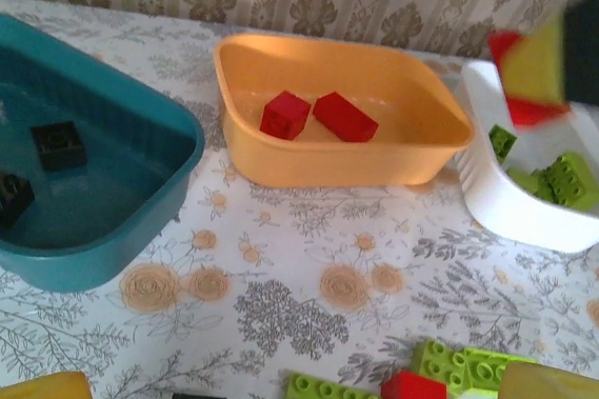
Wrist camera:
> After a forward step of 6.5 inches, would the gripper's fingertips sit beyond the white tray @ (520, 217)? Return a boolean.
false
> Considering the location of the white tray @ (520, 217), what displacement along the camera's left/right, up/down and forward/back would the dark teal tray @ (15, 79) need to reach it? Answer in inches. Round it.
18 inches right / 5 inches down / 1 inch forward
> State whether the dark teal tray @ (15, 79) lies to the right or left of the orange tray @ (424, 126) as seen in the image.
left
> Would the fingertips go beyond being level with the orange tray @ (424, 126) if the gripper moved 40 inches the way it points? Return a boolean.
true
> In the image, should the white tray @ (520, 217) move up or down to reach the orange tray @ (424, 126)?
up
